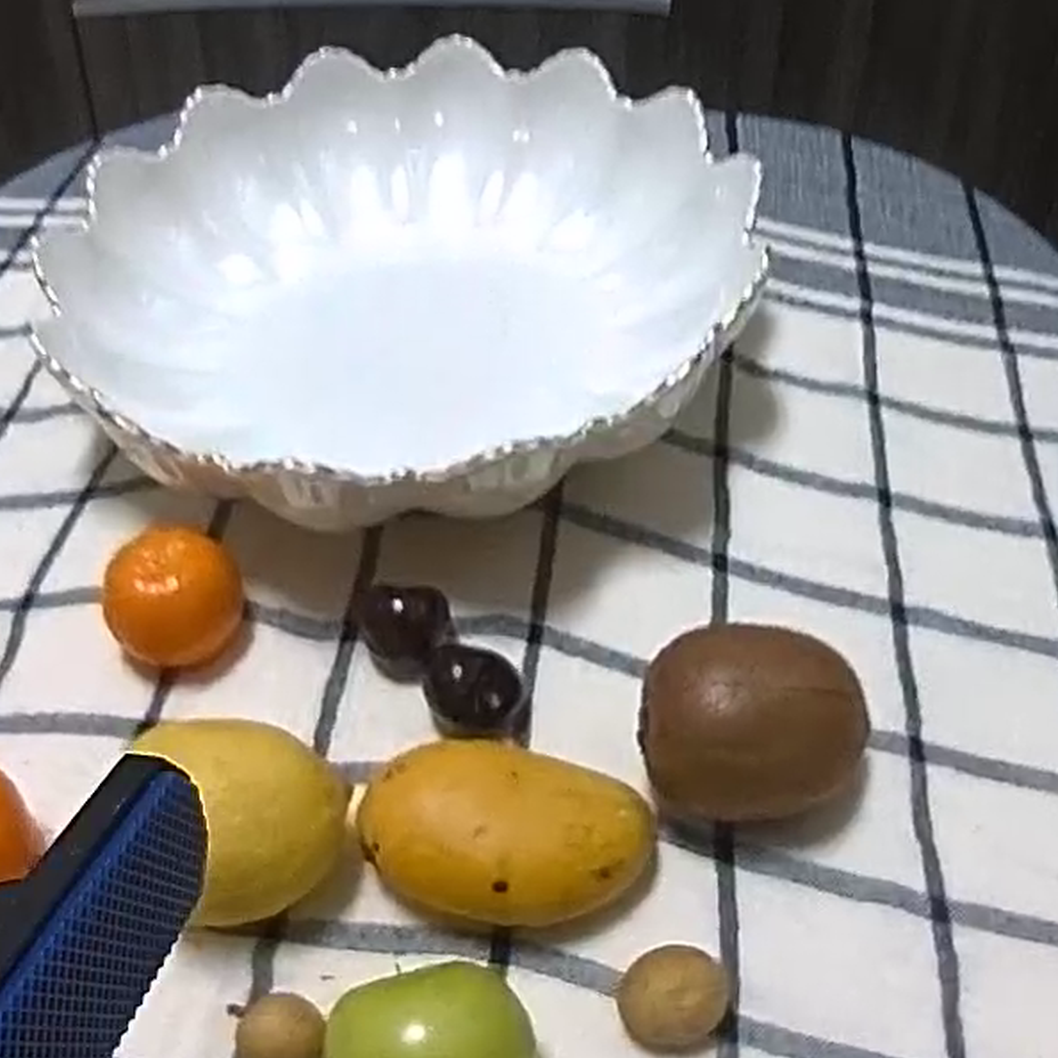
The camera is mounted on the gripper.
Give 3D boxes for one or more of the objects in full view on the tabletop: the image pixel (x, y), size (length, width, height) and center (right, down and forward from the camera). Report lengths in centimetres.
- small brown longan: [674, 996], [2.4, 2.4, 2.2], [3.3, 12.0, 25.7] cm
- yellow mango: [472, 832], [7.2, 4.3, 3.6], [-0.7, 8.6, 28.0] cm
- brown kiwi: [740, 724], [5.7, 4.0, 4.6], [5.9, 6.1, 29.3] cm

